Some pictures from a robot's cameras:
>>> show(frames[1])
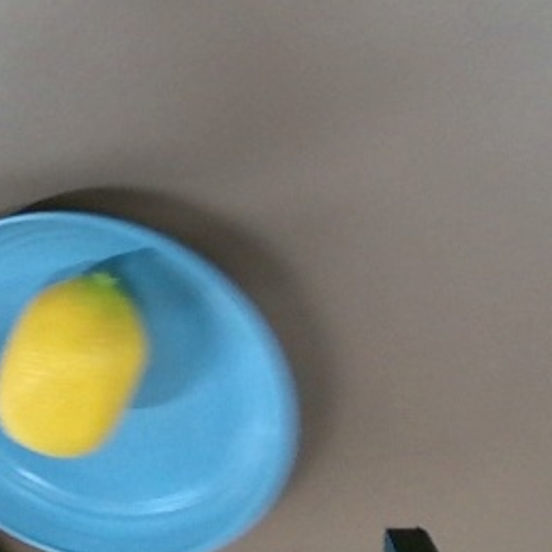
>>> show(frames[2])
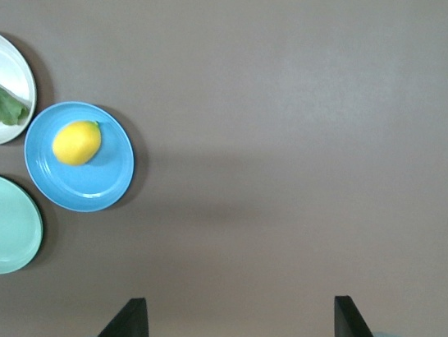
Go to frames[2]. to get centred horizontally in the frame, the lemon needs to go right.
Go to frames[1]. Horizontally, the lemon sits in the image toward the left.
